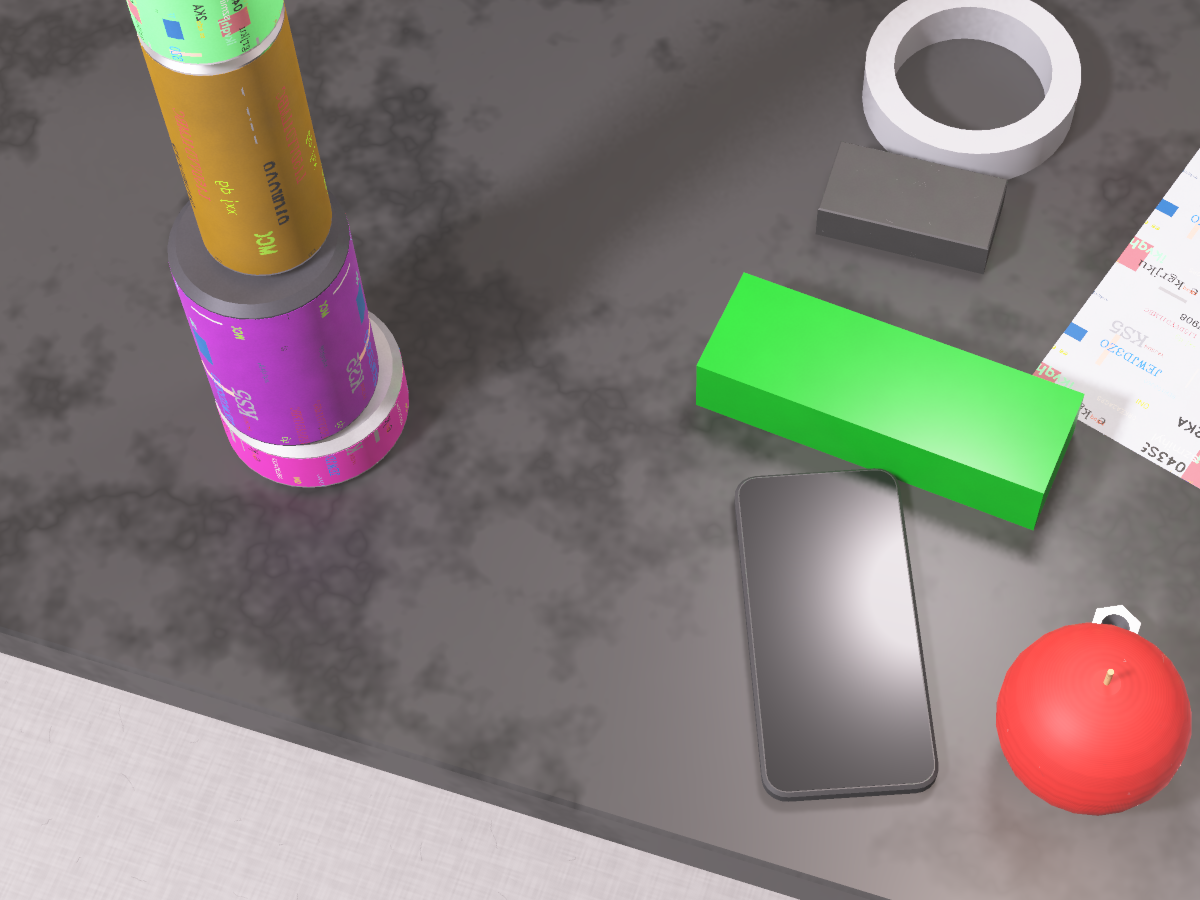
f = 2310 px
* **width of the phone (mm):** 73
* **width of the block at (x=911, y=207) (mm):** 46
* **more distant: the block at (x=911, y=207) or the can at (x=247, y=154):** block
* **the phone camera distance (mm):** 985
